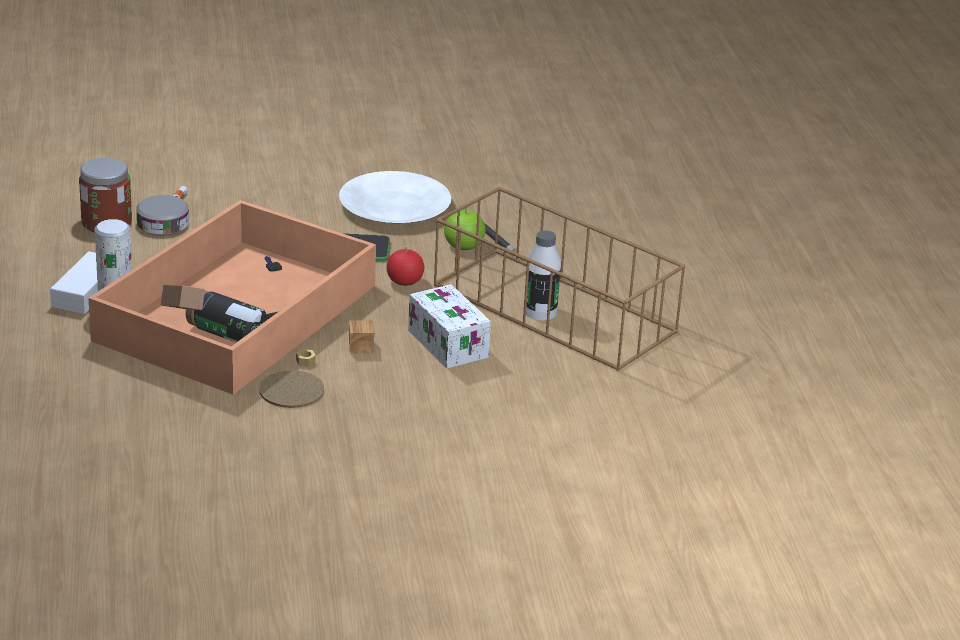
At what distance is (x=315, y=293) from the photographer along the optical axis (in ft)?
9.99

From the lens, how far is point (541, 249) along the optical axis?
3093mm

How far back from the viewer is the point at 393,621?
2503mm

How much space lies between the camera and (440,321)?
3.00 m

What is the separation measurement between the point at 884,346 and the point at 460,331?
66.7cm

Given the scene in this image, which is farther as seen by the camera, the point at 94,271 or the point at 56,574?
the point at 94,271

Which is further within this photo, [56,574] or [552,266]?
[552,266]

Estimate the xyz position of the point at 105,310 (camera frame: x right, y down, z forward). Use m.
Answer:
(-0.550, -0.014, 2.982)

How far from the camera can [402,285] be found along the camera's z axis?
10.511ft

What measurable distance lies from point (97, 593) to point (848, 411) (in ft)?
3.69

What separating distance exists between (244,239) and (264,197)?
6.71 inches

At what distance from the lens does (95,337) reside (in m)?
3.02

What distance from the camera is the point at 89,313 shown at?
9.849ft

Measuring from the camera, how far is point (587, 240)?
10.423 feet

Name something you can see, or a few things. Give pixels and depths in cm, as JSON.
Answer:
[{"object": "block", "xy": [76, 286], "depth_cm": 309.6}, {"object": "jar", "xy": [226, 317], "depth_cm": 300.6}]

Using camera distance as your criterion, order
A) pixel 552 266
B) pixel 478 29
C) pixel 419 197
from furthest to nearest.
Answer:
pixel 478 29 → pixel 419 197 → pixel 552 266

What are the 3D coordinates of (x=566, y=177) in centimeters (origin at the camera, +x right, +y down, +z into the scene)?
(15.2, -25.0, 356.9)

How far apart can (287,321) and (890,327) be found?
3.096 ft
